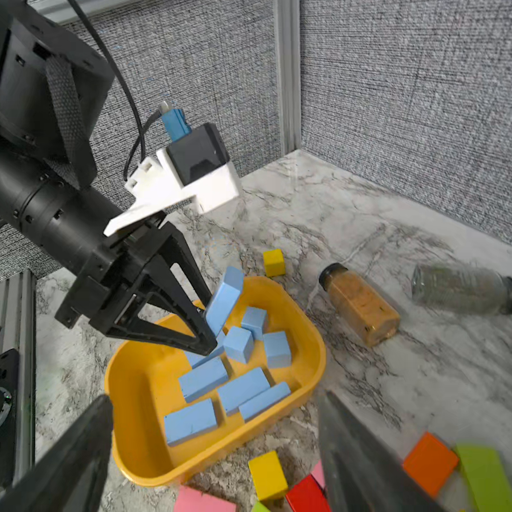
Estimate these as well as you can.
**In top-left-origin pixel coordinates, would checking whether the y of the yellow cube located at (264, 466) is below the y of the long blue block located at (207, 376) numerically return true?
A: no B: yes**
A

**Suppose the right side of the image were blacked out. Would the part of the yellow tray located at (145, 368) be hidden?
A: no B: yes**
A

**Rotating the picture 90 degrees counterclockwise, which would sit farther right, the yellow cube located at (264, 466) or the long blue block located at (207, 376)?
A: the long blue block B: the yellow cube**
B

